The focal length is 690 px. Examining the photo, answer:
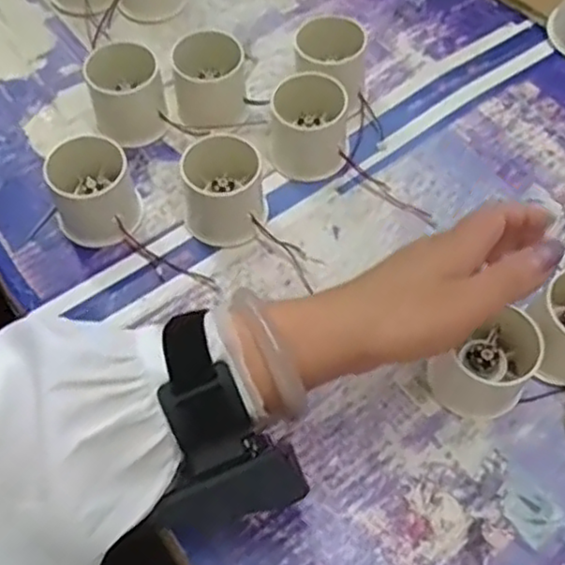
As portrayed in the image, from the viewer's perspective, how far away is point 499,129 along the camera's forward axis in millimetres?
503

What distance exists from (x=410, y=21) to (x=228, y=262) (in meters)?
0.267

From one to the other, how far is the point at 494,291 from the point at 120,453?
187 millimetres

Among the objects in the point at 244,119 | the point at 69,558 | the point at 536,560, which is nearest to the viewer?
the point at 69,558

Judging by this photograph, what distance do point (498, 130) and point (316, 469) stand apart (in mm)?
281

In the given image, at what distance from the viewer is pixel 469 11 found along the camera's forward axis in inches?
22.54

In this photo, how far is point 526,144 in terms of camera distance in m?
0.496

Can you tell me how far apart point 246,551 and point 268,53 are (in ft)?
1.234

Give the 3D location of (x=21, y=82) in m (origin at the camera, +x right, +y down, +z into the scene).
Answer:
(-0.201, -0.153, 0.534)

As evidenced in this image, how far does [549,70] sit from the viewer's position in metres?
0.538

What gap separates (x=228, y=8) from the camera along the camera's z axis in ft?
1.898

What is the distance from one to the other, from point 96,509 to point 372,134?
1.080 feet

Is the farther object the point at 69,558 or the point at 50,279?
the point at 50,279

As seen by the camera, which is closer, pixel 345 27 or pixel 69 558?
pixel 69 558

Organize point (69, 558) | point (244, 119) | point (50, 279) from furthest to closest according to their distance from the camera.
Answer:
point (244, 119)
point (50, 279)
point (69, 558)

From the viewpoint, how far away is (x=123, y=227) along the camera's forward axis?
0.462 metres

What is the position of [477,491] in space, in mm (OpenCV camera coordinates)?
(110, 118, 381)

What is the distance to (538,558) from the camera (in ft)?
1.193

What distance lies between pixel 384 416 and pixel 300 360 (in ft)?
0.366

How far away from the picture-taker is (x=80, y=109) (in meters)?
0.516

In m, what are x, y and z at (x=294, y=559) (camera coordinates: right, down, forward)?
(0.007, 0.149, 0.360)

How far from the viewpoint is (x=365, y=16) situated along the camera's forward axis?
0.570m

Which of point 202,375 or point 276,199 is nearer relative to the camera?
point 202,375
